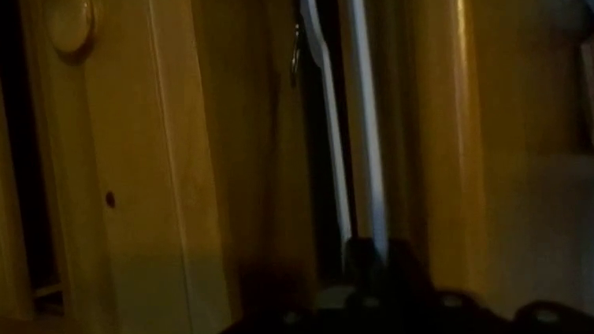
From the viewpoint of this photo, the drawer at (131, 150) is 0.332 metres away.
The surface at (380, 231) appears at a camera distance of 0.166 metres.
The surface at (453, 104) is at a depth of 0.315 metres.
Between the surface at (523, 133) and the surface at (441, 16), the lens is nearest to the surface at (441, 16).
